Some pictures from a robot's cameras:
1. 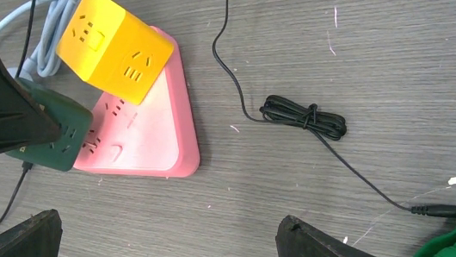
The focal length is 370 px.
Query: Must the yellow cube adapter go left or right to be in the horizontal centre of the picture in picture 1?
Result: right
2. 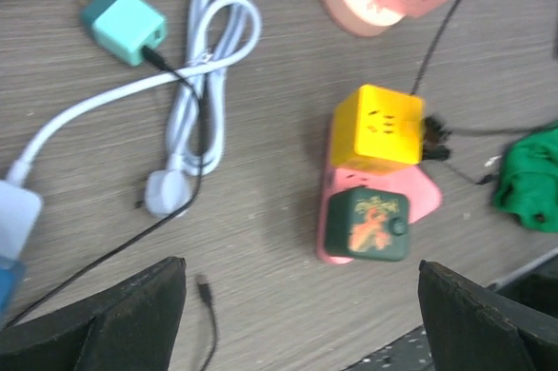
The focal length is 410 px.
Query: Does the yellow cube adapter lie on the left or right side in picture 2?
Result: right
